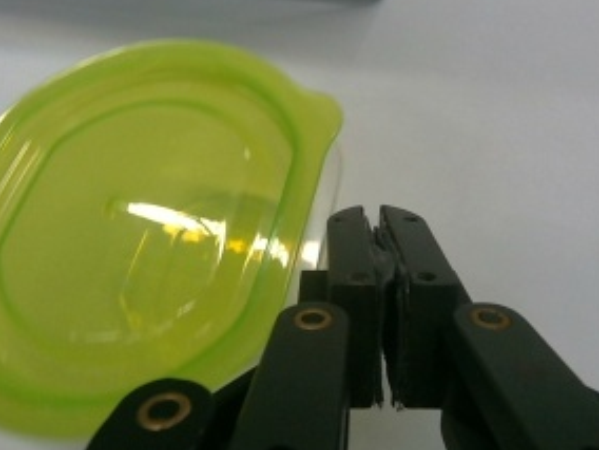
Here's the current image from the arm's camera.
### Any container in view?
yes

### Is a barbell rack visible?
no

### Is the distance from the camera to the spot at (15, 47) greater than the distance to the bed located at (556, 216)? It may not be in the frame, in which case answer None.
None

